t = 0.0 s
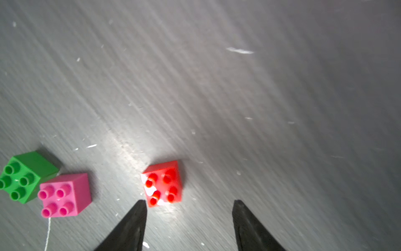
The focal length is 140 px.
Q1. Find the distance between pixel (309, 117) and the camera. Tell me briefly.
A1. 5.5 inches from the camera.

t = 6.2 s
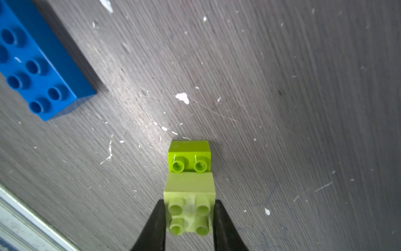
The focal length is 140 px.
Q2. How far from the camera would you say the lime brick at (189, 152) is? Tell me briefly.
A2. The depth is 3.8 inches.

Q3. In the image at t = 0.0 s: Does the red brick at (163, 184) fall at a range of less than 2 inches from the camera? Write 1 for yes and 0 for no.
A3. 0

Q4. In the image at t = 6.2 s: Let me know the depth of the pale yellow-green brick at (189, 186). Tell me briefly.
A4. About 3.4 inches.

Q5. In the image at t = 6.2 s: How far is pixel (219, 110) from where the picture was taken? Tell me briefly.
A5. Roughly 4.3 inches.

